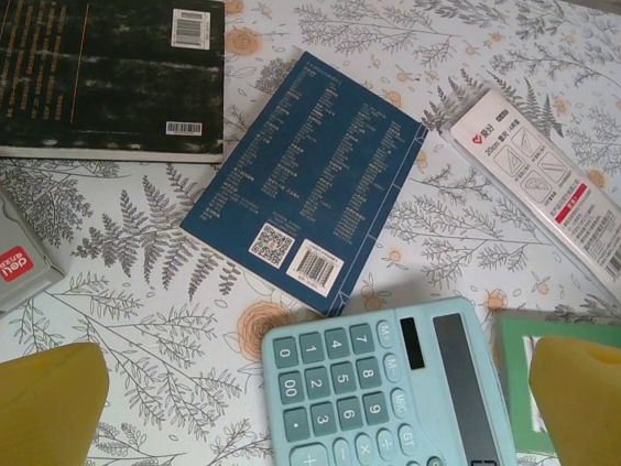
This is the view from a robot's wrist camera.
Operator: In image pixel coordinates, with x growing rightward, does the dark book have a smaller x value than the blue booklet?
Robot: Yes
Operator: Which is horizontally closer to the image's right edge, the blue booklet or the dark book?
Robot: The blue booklet
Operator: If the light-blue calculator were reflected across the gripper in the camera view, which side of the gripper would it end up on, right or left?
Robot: Left
